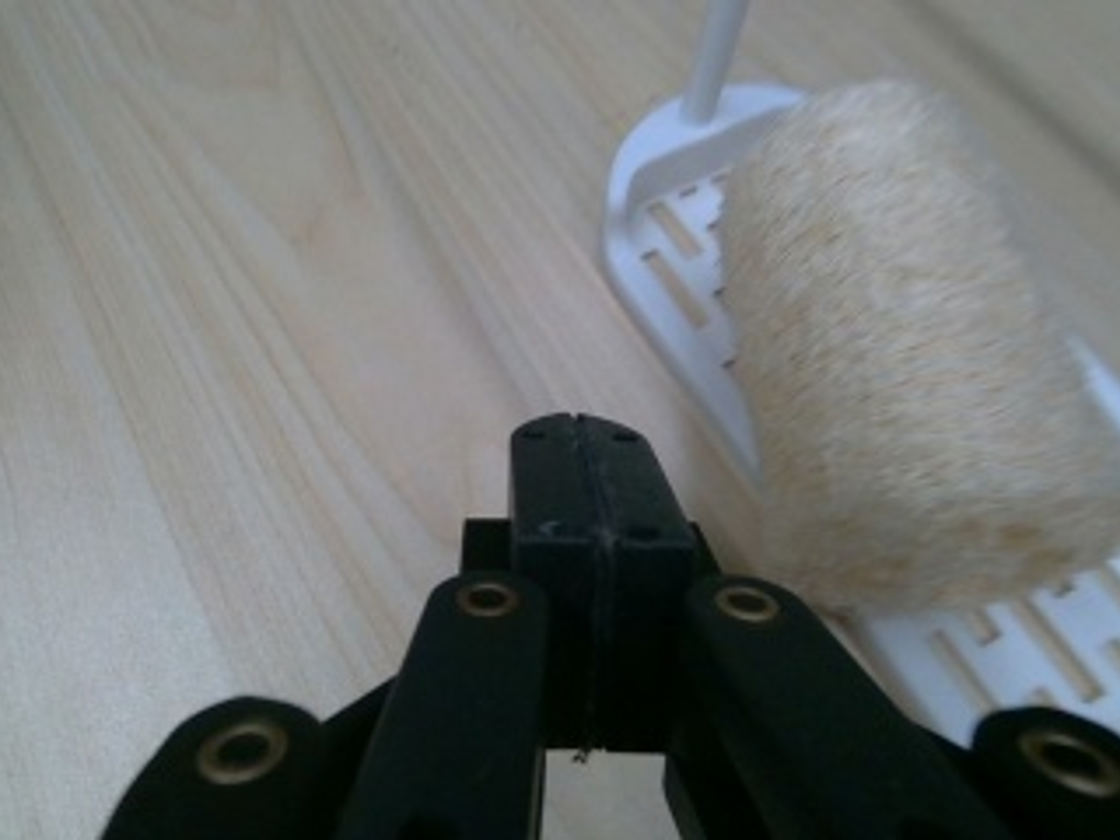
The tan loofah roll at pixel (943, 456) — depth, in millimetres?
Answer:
102 mm
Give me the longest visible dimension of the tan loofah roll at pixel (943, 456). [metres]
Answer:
0.086 m
